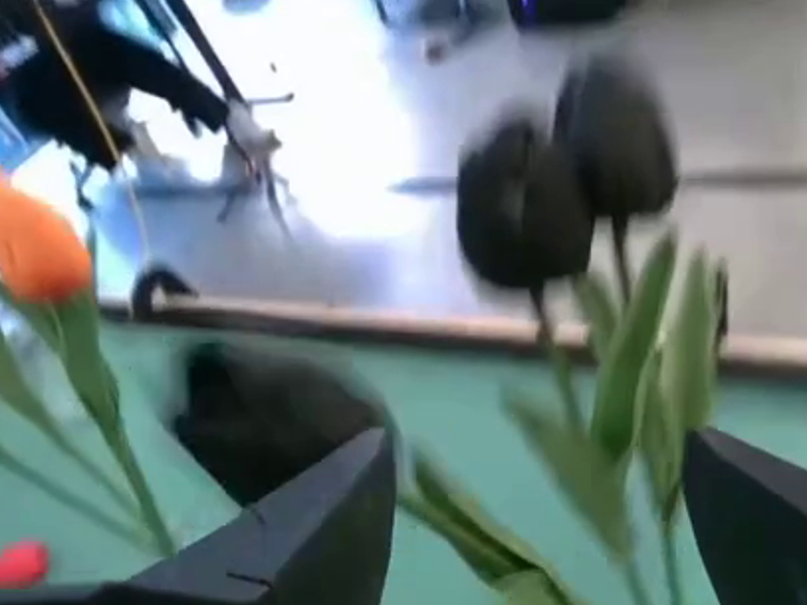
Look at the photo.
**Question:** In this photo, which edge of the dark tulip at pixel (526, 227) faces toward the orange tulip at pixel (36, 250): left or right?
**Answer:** left

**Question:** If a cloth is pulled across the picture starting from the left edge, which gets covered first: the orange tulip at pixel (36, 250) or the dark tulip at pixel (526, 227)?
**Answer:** the orange tulip

